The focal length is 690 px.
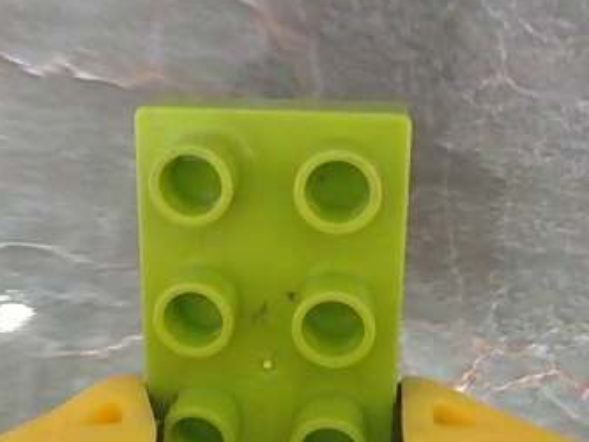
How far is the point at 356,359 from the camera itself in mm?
77

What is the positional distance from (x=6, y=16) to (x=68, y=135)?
0.073 ft

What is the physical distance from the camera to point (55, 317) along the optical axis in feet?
0.412

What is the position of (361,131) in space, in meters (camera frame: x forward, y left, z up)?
(0.075, -0.007, 0.010)

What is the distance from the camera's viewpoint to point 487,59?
10.7 cm

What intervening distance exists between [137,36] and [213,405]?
6.1cm

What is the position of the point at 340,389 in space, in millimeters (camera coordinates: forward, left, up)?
(83, -5, -20)

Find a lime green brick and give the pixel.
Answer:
(275, 251)

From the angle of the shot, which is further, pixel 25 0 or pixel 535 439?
pixel 25 0

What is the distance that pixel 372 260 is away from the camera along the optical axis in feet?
0.256

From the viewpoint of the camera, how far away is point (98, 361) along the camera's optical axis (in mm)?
127

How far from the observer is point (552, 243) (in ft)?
0.373

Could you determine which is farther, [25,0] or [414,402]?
[25,0]

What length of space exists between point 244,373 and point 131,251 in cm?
4.6

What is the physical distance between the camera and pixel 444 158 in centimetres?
11.2

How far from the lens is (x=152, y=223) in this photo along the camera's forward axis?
0.260 feet
